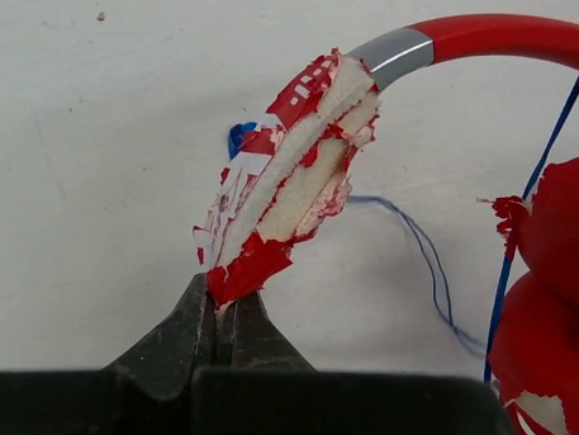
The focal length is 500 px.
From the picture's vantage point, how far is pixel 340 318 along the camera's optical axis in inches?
11.90

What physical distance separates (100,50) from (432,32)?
10.55 inches

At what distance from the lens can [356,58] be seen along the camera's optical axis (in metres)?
0.112

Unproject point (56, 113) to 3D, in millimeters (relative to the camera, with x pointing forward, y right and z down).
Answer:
(313, -152, -68)

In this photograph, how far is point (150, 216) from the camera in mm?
306

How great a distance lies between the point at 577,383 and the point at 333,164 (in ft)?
0.350

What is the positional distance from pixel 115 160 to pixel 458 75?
224 millimetres

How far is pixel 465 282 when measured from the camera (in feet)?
1.012

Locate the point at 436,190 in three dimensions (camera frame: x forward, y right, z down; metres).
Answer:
(0.316, 0.090, -0.016)

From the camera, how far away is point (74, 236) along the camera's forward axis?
303mm

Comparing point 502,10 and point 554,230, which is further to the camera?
point 502,10

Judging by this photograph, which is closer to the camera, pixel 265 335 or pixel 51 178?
pixel 265 335

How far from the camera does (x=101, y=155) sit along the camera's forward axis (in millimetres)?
311

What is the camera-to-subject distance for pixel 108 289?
299 millimetres

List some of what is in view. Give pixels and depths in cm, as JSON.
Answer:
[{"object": "headband padding", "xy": [294, 176], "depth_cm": 11.2}]

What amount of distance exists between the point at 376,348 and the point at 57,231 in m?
0.210

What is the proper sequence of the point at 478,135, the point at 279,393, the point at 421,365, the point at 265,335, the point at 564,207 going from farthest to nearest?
the point at 478,135, the point at 421,365, the point at 564,207, the point at 265,335, the point at 279,393

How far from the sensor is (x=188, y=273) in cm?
30.2
